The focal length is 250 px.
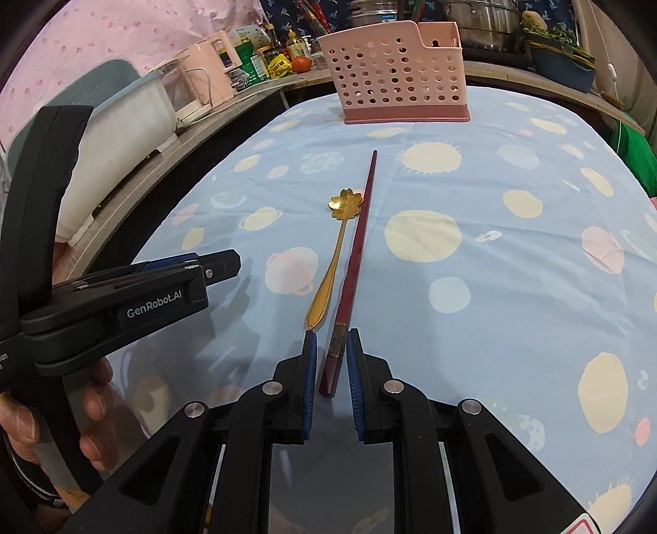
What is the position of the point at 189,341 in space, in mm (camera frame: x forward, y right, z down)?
(167, -106, 50)

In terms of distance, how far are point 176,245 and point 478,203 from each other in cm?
31.0

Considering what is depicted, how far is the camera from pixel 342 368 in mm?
126

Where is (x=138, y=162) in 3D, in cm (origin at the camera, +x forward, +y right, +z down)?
(37.0, -39.0, -23.0)

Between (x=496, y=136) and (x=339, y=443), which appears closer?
(x=339, y=443)

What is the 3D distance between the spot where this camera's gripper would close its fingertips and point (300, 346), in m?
0.022

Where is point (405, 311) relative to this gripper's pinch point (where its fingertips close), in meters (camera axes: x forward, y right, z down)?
(0.006, 0.040, -0.017)

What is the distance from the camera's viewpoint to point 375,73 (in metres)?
0.248

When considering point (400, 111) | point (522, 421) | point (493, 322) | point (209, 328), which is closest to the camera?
point (522, 421)

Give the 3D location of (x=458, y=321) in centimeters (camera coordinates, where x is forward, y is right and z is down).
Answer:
(12.2, 6.8, 2.4)

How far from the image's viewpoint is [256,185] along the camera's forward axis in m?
0.282

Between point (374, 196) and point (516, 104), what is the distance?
1.247 ft

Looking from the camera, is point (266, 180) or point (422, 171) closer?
point (422, 171)

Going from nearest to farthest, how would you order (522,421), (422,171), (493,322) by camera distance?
1. (522,421)
2. (493,322)
3. (422,171)

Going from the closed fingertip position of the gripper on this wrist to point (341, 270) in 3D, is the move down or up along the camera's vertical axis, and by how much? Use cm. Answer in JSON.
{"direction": "up", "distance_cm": 4.0}

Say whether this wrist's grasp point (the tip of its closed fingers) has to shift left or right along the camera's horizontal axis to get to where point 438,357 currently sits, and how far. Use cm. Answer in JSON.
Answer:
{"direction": "right", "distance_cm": 5.3}

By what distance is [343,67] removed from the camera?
256 millimetres

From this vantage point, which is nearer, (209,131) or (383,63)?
(383,63)

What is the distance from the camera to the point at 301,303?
0.159m

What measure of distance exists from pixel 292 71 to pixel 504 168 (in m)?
0.939

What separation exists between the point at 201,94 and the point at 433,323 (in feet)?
2.713

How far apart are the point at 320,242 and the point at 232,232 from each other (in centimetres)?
10.0

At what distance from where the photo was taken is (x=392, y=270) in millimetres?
154

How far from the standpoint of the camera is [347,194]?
0.198 meters

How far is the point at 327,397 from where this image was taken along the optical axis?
11.8cm

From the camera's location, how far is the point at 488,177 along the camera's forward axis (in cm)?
17.8

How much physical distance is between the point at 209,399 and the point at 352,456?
0.095m
